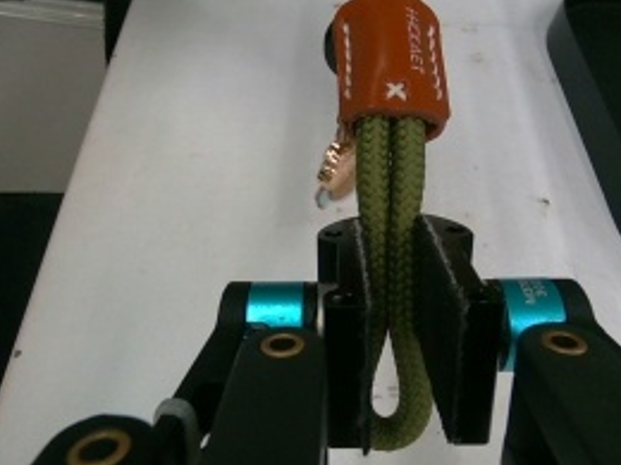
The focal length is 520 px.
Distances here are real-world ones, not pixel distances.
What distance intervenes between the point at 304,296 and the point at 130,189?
216 millimetres

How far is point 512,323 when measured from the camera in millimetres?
75

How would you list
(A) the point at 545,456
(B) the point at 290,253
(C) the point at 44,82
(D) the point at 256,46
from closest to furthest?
(A) the point at 545,456 < (B) the point at 290,253 < (D) the point at 256,46 < (C) the point at 44,82

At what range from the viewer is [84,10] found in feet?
4.815

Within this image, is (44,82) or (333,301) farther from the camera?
(44,82)

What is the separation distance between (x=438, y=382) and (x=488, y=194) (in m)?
0.226

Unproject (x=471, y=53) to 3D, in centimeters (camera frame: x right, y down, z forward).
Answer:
(11.5, -12.8, 36.6)

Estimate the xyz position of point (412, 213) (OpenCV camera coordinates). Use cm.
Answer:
(2.0, -0.4, 10.3)

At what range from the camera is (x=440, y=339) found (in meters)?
0.084

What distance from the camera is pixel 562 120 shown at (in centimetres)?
33.3

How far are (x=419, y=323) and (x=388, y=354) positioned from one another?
5.35 inches

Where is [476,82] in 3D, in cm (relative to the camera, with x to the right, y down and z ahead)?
(11.3, -10.2, 34.8)

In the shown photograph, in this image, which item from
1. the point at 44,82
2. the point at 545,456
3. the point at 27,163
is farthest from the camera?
the point at 44,82

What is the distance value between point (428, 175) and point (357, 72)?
0.214 meters

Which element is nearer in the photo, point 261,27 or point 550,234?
point 550,234

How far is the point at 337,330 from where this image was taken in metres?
0.077

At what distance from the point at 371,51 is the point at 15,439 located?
0.660 ft

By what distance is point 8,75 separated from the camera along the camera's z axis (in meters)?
1.303

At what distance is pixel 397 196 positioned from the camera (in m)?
0.099

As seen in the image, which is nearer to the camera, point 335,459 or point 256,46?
point 335,459

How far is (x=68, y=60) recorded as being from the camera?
1.349 m

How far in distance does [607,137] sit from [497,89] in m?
0.081

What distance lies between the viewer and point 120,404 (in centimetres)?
21.3
